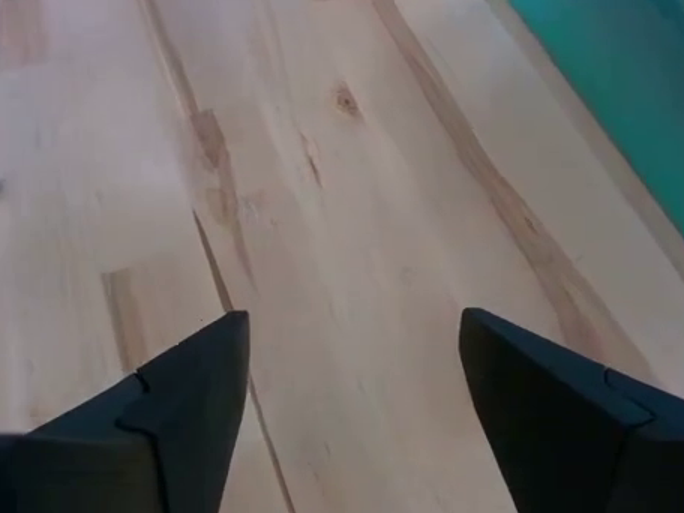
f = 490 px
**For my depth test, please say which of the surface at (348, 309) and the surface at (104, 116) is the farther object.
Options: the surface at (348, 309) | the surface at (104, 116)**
the surface at (104, 116)

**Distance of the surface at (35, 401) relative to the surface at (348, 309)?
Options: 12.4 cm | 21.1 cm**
12.4 cm

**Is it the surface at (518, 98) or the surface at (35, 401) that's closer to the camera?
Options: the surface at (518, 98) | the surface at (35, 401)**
the surface at (35, 401)

